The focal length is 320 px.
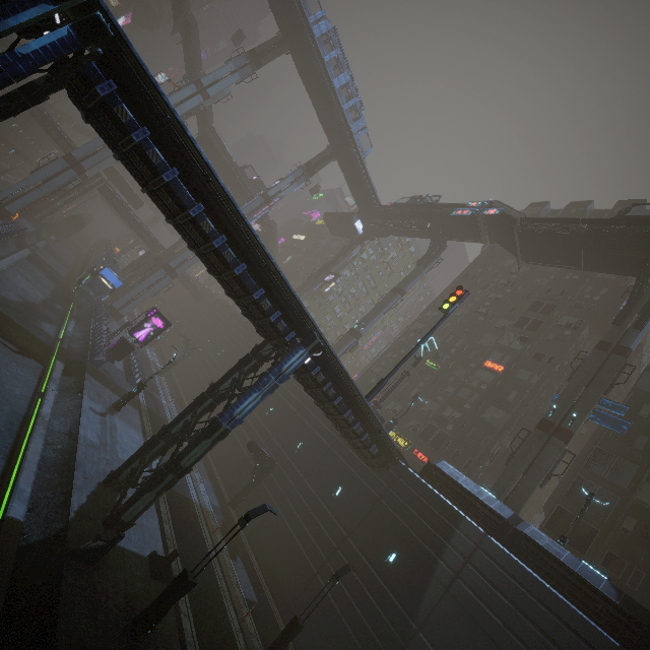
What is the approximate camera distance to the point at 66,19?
36.5 ft

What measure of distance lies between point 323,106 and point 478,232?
94.1 ft

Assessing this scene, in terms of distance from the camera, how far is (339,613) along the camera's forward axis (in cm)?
1850

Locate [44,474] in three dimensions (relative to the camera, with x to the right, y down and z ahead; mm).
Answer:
(-12171, 6493, 14086)

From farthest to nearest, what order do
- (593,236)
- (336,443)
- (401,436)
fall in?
(401,436) → (593,236) → (336,443)

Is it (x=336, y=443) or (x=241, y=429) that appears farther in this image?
(x=241, y=429)

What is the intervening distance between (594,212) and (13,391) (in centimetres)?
6875

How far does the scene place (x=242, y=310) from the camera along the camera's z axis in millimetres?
15961

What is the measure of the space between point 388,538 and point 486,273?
4176 cm

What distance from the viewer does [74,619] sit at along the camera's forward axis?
9.59 m

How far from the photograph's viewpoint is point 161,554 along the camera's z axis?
15102 mm

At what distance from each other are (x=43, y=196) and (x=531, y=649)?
54.8 meters

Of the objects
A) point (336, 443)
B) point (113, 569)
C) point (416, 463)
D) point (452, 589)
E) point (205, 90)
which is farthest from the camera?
point (205, 90)

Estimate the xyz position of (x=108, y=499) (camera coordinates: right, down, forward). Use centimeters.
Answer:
(-995, 799, 1491)

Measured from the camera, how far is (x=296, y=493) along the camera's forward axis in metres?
25.3

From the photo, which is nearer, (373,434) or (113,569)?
(113,569)

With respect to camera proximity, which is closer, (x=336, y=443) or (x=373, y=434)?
(x=373, y=434)

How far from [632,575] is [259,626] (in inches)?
977

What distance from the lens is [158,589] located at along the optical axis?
13.2 m

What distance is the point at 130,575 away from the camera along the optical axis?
12594 millimetres

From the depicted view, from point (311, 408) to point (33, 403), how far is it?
20136mm

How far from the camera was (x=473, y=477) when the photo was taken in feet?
102

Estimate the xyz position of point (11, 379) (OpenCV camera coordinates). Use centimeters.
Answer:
(-1713, 297, 1777)
